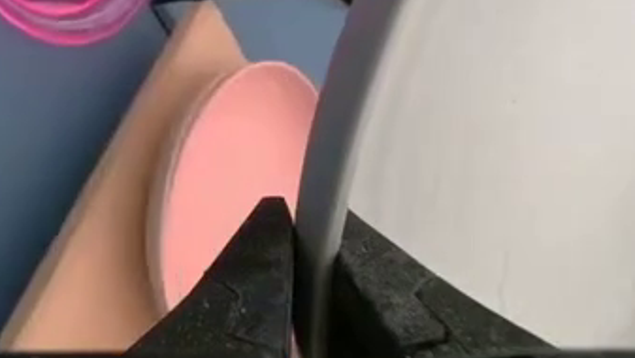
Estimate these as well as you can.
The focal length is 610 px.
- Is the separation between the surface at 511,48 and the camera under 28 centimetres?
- Yes.
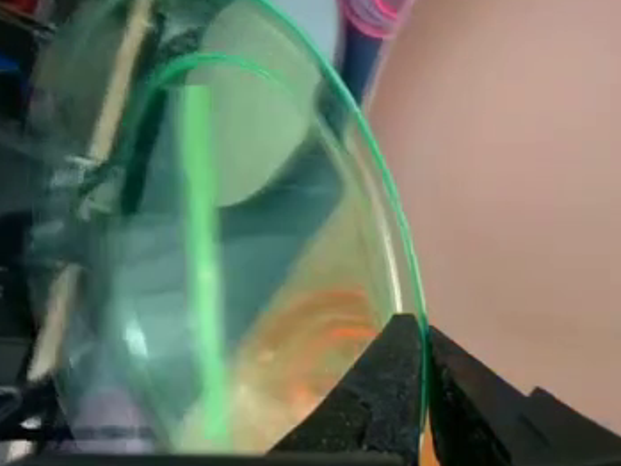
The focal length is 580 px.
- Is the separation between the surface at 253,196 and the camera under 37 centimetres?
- Yes.
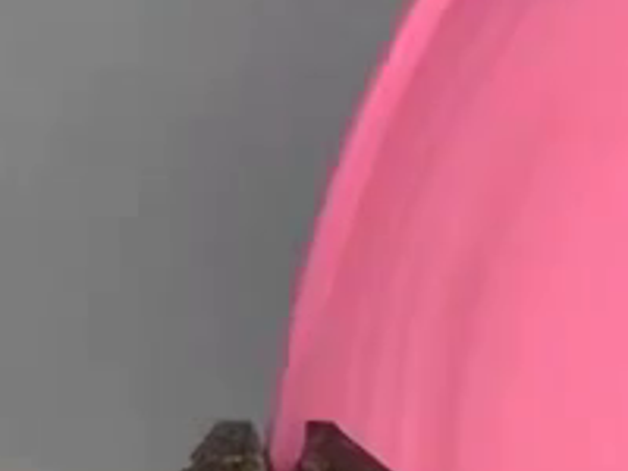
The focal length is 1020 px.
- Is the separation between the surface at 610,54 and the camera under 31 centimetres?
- Yes.
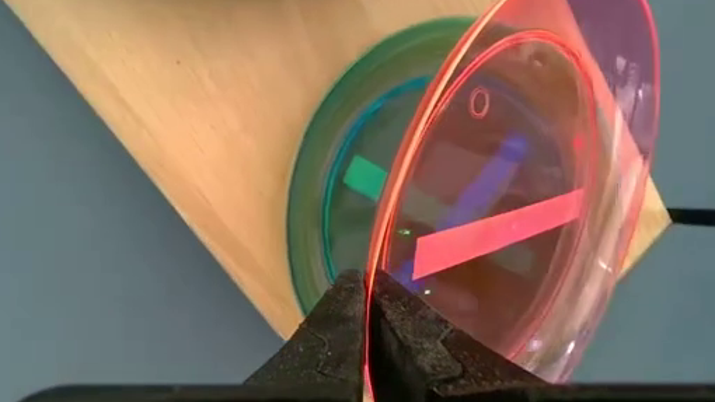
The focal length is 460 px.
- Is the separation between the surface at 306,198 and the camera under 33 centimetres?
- Yes.
